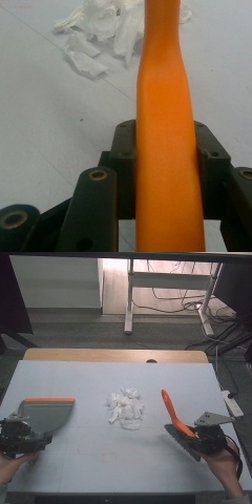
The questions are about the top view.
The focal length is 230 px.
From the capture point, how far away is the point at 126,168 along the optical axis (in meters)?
0.077

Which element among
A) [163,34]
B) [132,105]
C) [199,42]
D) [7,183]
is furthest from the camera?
[199,42]

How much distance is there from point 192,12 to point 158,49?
0.223 meters

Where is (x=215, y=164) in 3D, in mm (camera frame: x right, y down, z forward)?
(30, 13, 74)

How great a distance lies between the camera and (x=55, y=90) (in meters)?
0.230

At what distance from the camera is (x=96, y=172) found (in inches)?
2.90

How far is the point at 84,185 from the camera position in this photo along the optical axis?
6.7 cm

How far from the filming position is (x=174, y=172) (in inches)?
3.05

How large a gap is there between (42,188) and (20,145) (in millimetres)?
46

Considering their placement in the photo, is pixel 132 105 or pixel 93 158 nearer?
pixel 93 158

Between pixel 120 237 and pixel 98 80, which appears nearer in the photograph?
pixel 120 237

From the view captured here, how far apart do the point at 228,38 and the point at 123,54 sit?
125 mm

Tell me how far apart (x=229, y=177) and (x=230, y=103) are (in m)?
0.160

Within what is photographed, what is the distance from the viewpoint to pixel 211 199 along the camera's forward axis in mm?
76

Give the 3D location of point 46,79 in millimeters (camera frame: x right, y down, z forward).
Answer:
(-81, -48, 239)

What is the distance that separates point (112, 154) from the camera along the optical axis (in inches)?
3.09

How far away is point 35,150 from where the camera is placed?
19.6 cm

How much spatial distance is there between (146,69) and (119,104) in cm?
11.4

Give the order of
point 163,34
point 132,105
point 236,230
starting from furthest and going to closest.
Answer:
point 132,105
point 163,34
point 236,230

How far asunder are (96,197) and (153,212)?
0.85 inches

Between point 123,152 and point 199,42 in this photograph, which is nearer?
point 123,152

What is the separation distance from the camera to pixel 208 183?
2.95 inches

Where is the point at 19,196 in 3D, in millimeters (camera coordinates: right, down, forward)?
(-80, 54, 177)
